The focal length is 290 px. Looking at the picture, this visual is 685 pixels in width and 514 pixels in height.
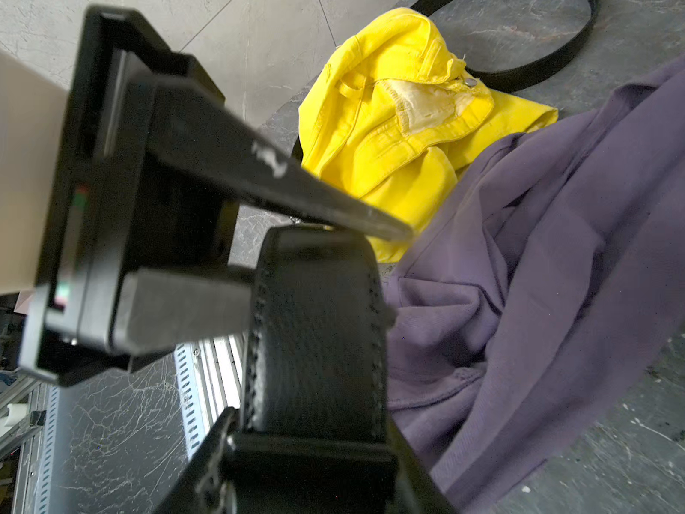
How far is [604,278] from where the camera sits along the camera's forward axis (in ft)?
0.99

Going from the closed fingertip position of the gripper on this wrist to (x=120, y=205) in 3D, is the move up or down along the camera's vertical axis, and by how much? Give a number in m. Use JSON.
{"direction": "up", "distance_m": 0.065}

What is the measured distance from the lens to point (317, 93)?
0.41 m

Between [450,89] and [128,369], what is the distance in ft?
1.43

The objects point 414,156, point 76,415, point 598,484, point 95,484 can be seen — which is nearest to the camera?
point 598,484

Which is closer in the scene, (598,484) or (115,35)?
(115,35)

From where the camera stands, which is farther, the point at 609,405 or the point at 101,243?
the point at 609,405

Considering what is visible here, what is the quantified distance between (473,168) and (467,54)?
9.01 inches

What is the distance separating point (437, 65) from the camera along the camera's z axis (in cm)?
38.1

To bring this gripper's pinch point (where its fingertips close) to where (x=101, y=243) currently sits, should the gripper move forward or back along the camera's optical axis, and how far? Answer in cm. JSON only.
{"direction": "back", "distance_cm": 1.9}

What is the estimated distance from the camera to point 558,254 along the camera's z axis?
308 mm

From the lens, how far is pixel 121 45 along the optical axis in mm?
84

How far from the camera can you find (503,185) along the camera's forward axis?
33.8 centimetres

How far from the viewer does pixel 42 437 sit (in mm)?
528

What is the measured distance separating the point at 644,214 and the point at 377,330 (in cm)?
34.3

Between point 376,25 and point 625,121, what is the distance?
11.35 inches

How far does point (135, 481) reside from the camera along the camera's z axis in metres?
0.41

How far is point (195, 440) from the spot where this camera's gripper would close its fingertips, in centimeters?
42.7

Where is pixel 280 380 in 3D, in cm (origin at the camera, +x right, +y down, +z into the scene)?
(-1.6, 2.9, 7.0)

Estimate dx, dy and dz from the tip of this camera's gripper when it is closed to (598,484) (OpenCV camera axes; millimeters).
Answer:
(222, 126, 174)

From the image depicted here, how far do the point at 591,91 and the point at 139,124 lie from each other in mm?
501

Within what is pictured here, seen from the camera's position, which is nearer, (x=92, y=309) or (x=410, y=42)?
(x=92, y=309)

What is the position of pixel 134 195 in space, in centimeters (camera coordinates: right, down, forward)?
(-6.0, -1.6, 7.6)

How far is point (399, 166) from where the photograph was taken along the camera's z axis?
37.2 cm

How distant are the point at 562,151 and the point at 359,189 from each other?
8.38 inches

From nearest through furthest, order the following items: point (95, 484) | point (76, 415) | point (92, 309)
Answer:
point (92, 309), point (95, 484), point (76, 415)

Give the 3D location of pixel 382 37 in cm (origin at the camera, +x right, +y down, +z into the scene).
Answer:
(4.8, -26.3, 37.8)
